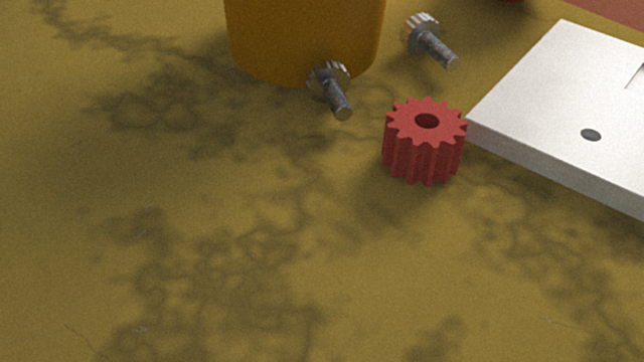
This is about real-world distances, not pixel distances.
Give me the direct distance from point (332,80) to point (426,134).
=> 5.5 cm.
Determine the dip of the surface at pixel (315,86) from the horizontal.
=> 90°.
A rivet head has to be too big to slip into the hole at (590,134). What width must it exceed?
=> 0.9 cm.
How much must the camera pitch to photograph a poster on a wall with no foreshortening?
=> 44°.
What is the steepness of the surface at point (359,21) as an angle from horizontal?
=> 88°.
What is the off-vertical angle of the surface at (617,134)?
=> 90°.
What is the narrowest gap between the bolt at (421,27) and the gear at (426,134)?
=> 4.0 cm.
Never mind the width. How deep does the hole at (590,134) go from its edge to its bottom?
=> 0.4 cm.
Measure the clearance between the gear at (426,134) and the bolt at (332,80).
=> 1.7 cm.
